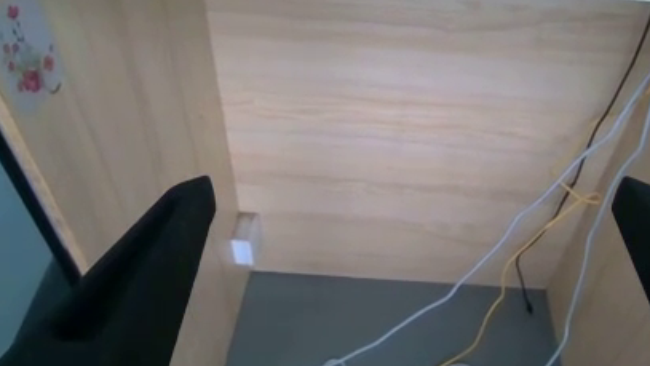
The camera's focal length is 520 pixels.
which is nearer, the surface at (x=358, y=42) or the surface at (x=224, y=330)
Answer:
the surface at (x=358, y=42)
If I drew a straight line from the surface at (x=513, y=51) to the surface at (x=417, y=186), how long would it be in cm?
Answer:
approximately 32.8 centimetres
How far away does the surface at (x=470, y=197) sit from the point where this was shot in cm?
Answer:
approximately 108.0 centimetres
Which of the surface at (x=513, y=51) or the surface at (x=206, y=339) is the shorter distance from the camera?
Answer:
the surface at (x=513, y=51)
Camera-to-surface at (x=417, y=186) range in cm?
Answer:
approximately 107.2 centimetres
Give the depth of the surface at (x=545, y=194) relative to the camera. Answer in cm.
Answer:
approximately 104.7 centimetres
